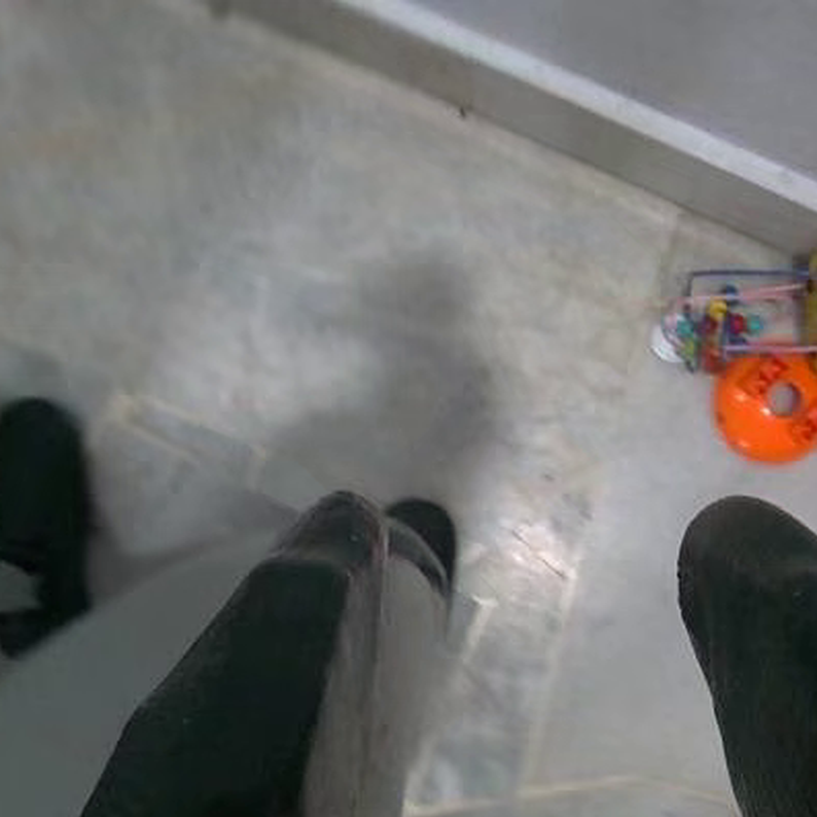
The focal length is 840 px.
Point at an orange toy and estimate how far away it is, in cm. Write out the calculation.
Pixel: (776, 410)
Edge pixels: (743, 356), (814, 447)
Apparent size = sqrt((814 - 743)^2 + (447 - 356)^2) = 115 px
True size: about 8.4 cm
Depth = focal length * true size / apparent size = 840 * 8.4 / 115 = 61.4 cm
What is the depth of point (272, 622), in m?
0.069
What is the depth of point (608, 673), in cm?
63.6
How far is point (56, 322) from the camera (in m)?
0.635
